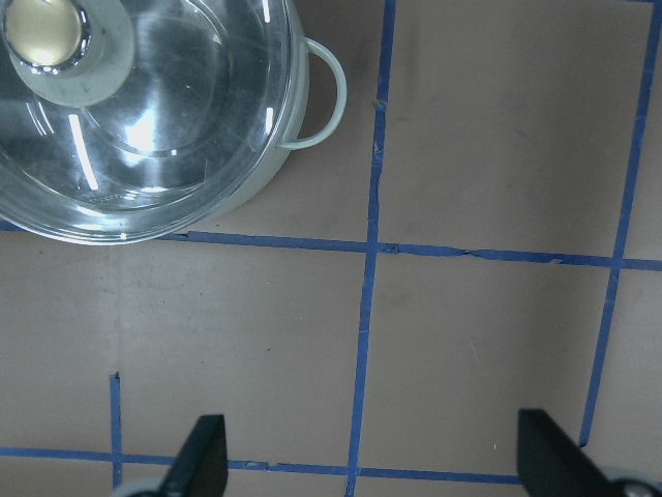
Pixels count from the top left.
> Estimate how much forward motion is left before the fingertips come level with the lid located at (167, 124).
Around 18.8 cm forward.
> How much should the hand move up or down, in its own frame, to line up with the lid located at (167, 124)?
Shift 12.4 cm up.
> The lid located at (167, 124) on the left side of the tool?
yes
